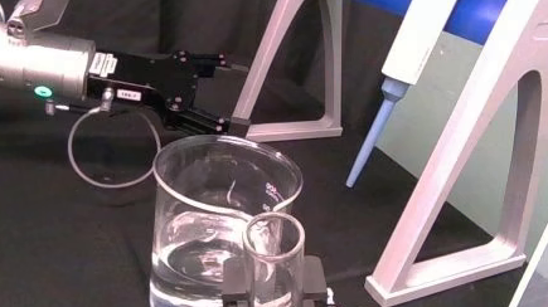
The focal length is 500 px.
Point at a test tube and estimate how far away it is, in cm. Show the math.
Pixel: (274, 235)
Opposite edges: (248, 292), (301, 292)
Size in the image = 301 − 248 = 53 px
Actual size ≈ 1.5 cm
Distance = focal length × actual size / size in the image = 500 × 1.5 / 53 = 14.2 cm
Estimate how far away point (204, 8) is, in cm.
91.3
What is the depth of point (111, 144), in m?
0.566
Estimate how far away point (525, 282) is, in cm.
32.2
